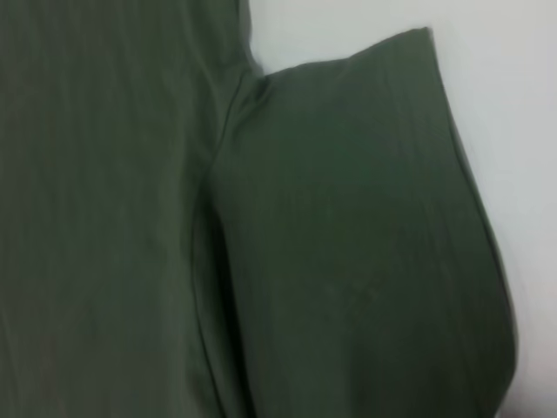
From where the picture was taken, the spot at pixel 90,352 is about 0.299 meters away.
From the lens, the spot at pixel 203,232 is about 0.264 meters away.
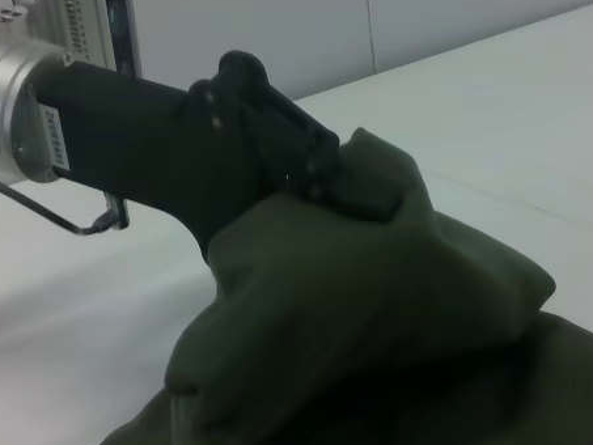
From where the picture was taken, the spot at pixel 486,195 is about 0.598 meters away.
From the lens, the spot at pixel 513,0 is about 1.085 meters away.
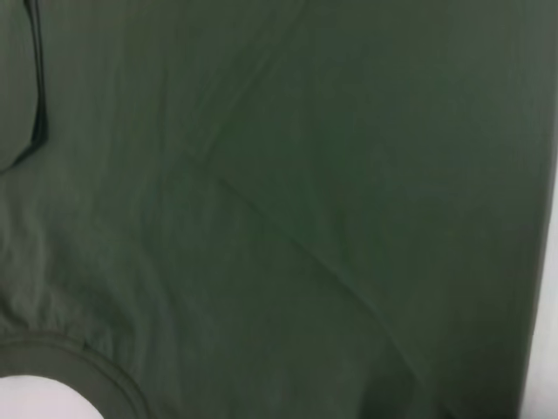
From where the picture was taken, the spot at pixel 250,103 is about 0.269 meters away.
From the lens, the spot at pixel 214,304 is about 0.266 meters away.
